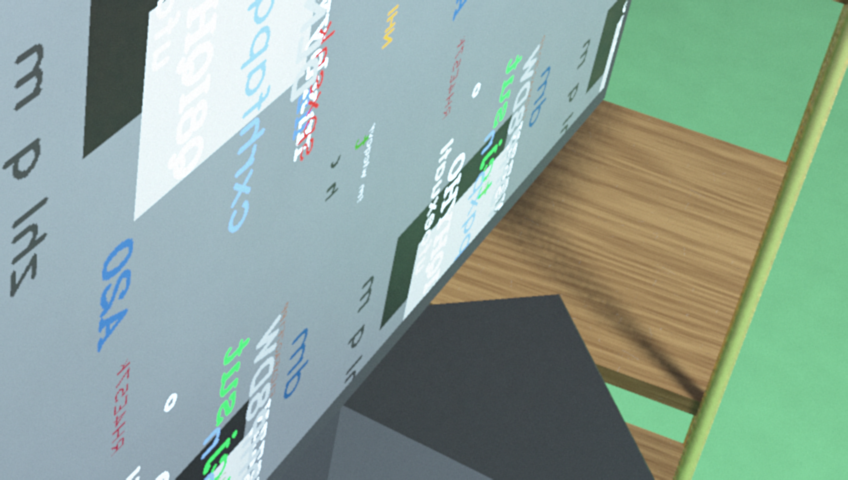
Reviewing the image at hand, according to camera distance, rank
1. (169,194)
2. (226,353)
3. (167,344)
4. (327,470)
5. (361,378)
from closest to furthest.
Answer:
(169,194), (167,344), (226,353), (361,378), (327,470)

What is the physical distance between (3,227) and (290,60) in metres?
0.12

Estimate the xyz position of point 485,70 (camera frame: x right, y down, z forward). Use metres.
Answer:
(0.022, -0.059, 0.617)

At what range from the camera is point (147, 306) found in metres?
0.43

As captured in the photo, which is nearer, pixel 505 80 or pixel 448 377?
pixel 505 80

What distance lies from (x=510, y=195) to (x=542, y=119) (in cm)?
3.4

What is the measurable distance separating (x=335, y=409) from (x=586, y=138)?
758mm

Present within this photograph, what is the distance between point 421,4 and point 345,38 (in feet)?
0.17

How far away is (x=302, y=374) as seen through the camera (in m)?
0.57

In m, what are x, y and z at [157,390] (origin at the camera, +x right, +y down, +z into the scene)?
(-0.070, 0.040, 0.464)

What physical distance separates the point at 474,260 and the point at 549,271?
0.05 metres

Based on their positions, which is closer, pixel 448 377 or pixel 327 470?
pixel 327 470

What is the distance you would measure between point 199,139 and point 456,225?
0.839 feet

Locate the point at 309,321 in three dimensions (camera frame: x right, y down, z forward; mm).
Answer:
(-36, 26, 555)

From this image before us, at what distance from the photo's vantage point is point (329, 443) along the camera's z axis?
2.204 feet

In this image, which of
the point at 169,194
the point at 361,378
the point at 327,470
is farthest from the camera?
the point at 327,470

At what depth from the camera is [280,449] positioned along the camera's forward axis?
584 millimetres

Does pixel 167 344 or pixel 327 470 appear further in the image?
pixel 327 470

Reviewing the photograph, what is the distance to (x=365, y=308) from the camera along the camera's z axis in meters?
0.60

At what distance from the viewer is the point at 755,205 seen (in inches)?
52.04

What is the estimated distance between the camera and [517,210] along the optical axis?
126.9cm

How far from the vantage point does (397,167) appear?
0.57 m

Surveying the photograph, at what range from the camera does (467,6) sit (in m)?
0.57
